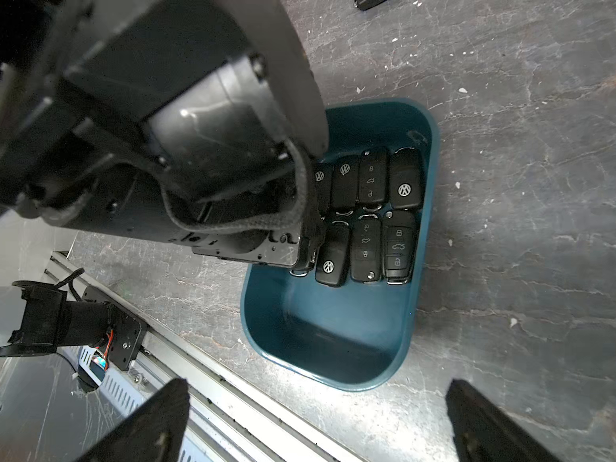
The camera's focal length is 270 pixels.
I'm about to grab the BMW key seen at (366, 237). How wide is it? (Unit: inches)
Around 1.2 inches, I'd say.
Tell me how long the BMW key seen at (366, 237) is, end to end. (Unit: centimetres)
I'd guess 6.5 centimetres.
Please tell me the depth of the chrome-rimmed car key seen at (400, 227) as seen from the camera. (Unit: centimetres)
The depth is 26.1 centimetres.
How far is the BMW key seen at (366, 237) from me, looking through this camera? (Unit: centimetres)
The BMW key seen at (366, 237) sits about 27.8 centimetres away.
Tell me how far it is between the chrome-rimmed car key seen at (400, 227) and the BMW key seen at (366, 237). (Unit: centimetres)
Around 3.6 centimetres.
